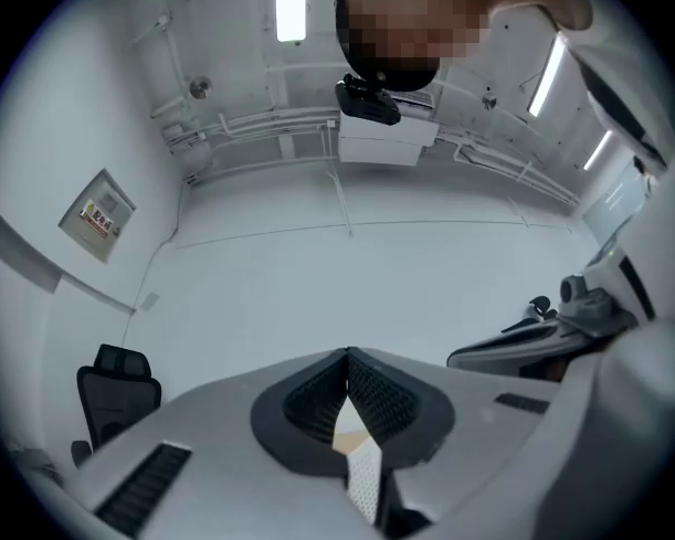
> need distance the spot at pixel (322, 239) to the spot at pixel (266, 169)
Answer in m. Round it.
Estimated: 1.27 m.
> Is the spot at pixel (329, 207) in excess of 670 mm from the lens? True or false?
true
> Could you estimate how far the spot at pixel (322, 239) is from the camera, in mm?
Close to 1245 mm.
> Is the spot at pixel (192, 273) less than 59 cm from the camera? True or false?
false
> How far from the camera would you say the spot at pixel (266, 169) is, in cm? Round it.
Around 170 cm.
